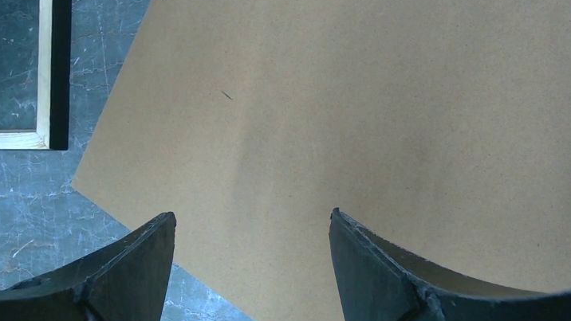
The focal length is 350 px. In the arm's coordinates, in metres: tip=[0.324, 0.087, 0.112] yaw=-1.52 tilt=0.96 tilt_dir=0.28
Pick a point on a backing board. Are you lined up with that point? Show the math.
Backing board: at (365, 106)
Spot straight below the gripper: (298, 208)
Error right in the image ≈ 0.047 m
Error up in the image ≈ 0.069 m
Image right, in the arm's axes = (cos(yaw), sin(yaw)) = (cos(-1.52), sin(-1.52)) = (0.051, -0.999)
Image up, in the arm's axes = (-sin(yaw), cos(yaw)) = (0.999, 0.051)
Move = error right × image right + error up × image up = 0.047 × (0.051, -0.999) + 0.069 × (0.999, 0.051) = (0.071, -0.043) m
Target = tip + move = (0.324, 0.087) + (0.071, -0.043) = (0.395, 0.044) m
Distance to move = √(0.071² + (-0.043)²) = 0.083 m
Lined up (within 0.02 m)? 0.083 ≥ 0.02, so no
